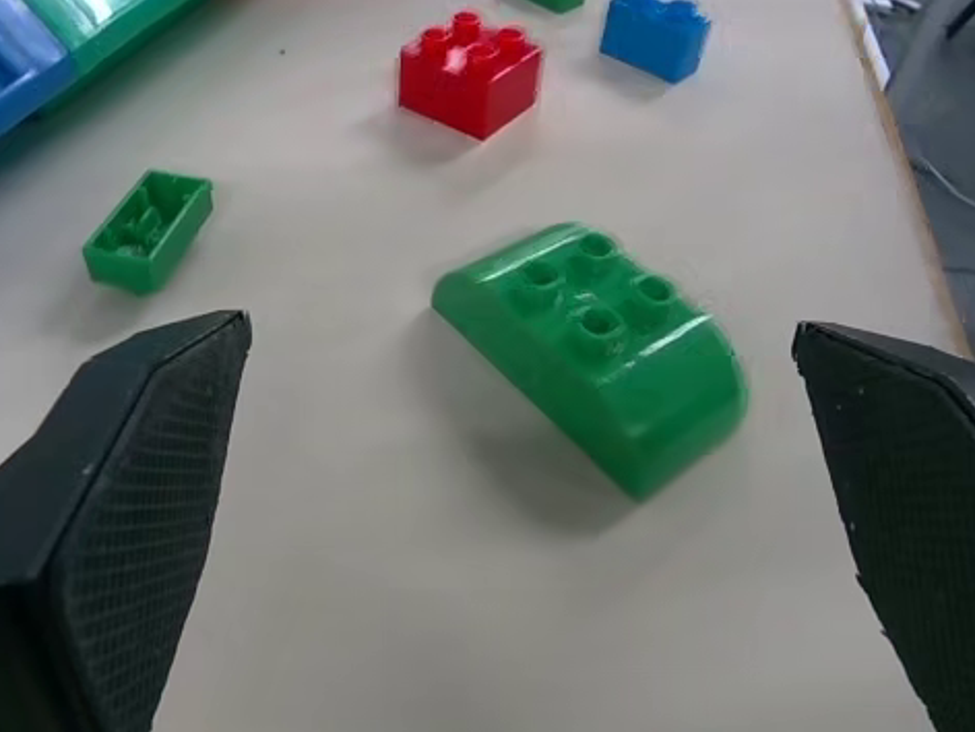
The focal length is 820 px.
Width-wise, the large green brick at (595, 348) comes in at 3.6cm.
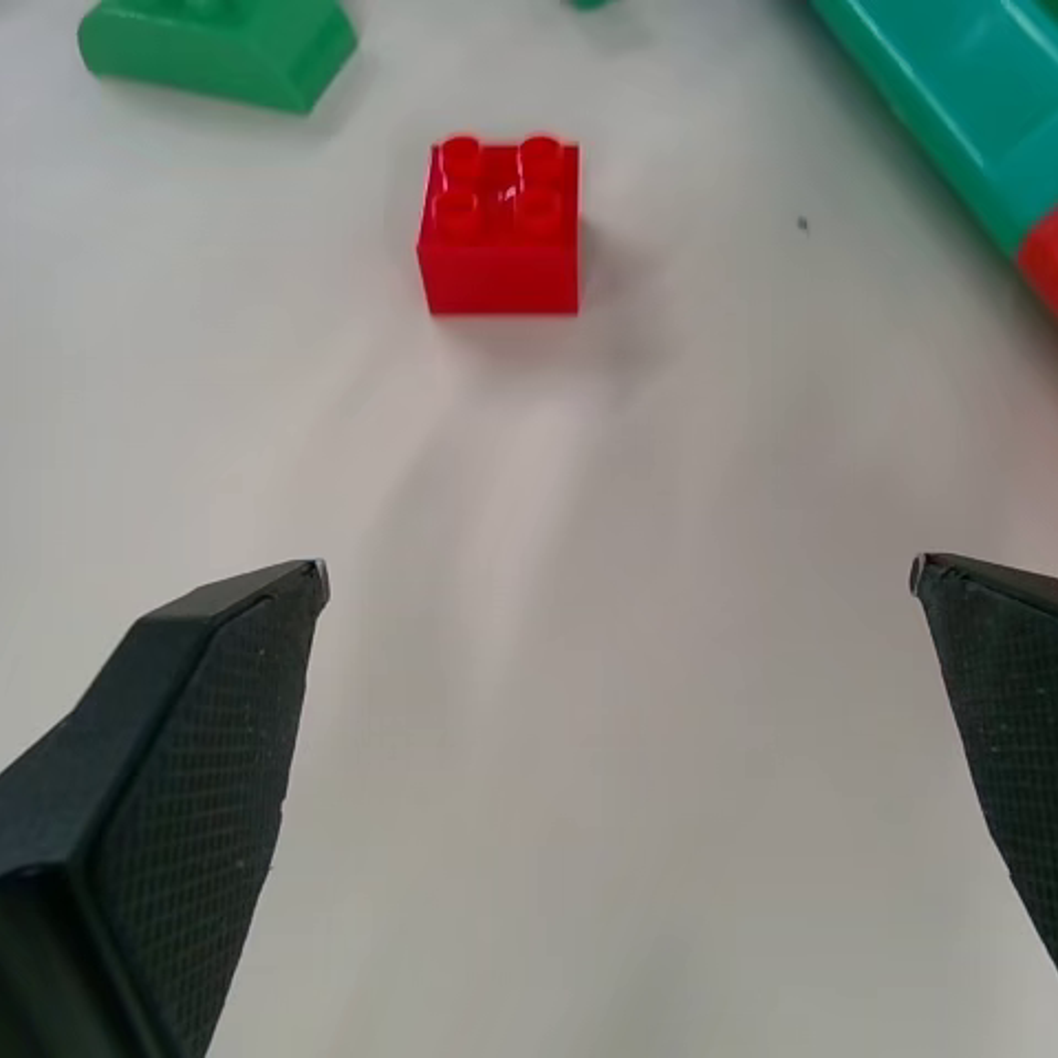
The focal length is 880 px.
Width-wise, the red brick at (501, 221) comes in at 3.3cm.
